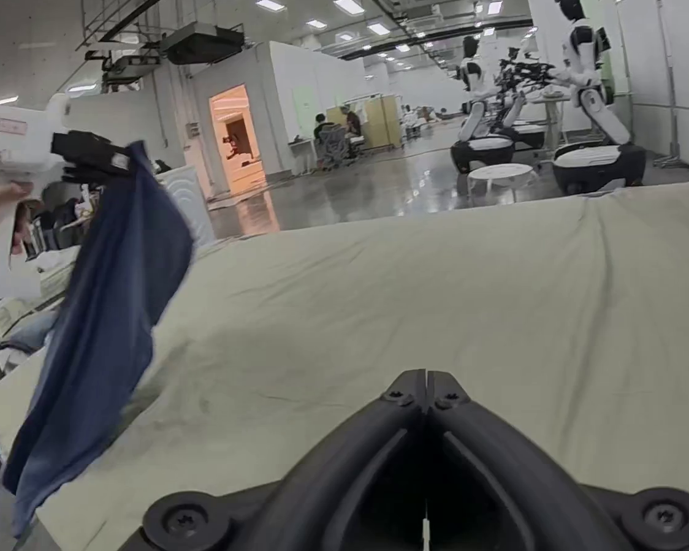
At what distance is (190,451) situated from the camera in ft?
1.331

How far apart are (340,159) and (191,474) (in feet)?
24.749

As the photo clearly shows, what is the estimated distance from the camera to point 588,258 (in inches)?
21.55

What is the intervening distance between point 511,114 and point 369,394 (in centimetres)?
506.7

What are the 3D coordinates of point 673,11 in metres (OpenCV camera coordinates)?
(2.573, -2.123, 1.330)

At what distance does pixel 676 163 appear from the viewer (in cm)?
205.4

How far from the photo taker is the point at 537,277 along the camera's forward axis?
55.5 cm

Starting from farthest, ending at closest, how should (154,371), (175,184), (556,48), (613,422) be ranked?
(556,48), (175,184), (154,371), (613,422)

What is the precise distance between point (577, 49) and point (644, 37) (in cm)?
161.0

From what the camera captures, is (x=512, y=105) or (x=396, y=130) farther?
(x=396, y=130)

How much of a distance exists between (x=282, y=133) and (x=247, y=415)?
766.3 cm

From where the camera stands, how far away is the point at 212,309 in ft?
2.648

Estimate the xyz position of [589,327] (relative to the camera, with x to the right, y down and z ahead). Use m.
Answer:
(0.326, 0.082, 0.392)

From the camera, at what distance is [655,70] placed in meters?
1.958

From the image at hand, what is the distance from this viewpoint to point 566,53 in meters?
1.801

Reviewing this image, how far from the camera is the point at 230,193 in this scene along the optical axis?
7.868 meters

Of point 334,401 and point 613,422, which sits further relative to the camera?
point 334,401

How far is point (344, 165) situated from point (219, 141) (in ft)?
10.500

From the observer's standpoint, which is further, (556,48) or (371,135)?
(371,135)

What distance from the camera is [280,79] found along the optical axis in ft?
22.571

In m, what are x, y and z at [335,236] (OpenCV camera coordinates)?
(-0.030, -0.124, 1.118)

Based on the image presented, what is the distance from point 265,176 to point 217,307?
25.406ft

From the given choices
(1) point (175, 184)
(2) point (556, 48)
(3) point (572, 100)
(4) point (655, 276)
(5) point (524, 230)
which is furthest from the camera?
(2) point (556, 48)
